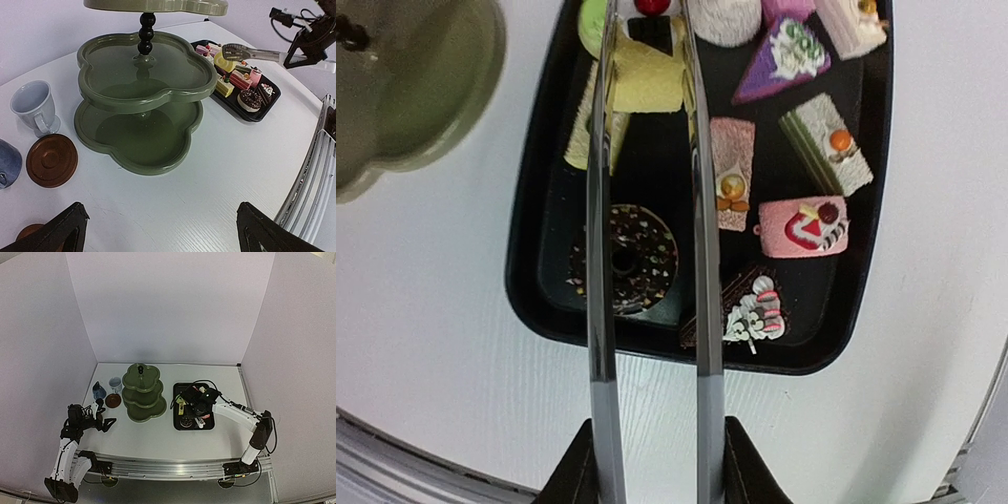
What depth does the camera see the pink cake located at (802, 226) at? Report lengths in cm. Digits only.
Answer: 18.6
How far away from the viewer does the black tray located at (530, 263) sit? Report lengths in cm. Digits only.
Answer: 23.1
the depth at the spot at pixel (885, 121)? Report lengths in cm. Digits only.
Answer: 21.3
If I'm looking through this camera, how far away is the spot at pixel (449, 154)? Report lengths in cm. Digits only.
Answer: 22.8
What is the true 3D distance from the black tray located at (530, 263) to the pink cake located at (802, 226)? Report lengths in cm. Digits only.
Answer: 17.2
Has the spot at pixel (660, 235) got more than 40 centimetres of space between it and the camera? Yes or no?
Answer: No.
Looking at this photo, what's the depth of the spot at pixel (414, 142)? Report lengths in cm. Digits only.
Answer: 21.7
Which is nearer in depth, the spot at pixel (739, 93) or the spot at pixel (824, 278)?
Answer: spot at pixel (739, 93)
